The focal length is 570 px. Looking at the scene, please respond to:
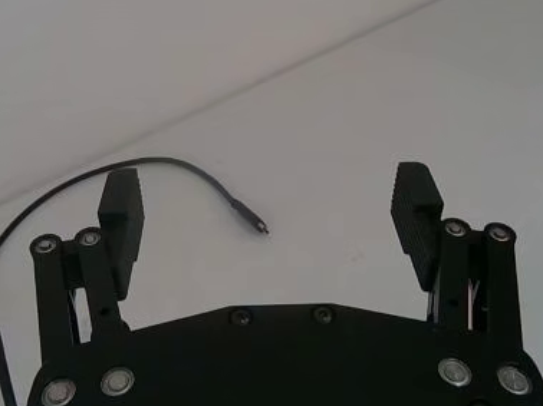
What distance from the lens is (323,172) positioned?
0.444 m

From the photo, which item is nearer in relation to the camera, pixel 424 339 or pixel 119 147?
pixel 424 339

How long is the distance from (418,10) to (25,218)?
1.638 ft

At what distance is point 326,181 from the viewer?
43.4 centimetres

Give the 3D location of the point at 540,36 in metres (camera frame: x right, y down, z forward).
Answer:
(0.261, -0.162, 0.542)

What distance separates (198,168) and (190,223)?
0.224ft

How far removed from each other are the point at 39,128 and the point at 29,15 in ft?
0.312

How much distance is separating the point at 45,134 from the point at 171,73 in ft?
0.417

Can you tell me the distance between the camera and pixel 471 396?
0.101 metres

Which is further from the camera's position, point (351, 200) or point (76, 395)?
point (351, 200)

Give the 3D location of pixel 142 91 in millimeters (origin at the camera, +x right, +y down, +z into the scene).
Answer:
(-118, -103, 510)

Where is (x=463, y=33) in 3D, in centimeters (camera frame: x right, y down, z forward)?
(20.2, -17.9, 59.0)

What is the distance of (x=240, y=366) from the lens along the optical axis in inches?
4.16

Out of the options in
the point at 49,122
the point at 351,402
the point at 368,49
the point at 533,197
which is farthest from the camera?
the point at 368,49

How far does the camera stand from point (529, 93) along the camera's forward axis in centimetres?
46.2

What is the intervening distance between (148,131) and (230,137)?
0.084 m

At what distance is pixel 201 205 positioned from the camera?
1.429 feet

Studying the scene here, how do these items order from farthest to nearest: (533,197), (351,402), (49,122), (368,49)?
1. (368,49)
2. (49,122)
3. (533,197)
4. (351,402)

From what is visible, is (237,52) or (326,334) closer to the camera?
(326,334)

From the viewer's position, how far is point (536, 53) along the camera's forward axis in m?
0.517

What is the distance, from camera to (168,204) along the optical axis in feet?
1.449

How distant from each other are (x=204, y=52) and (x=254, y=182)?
0.162 meters

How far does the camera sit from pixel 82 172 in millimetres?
507
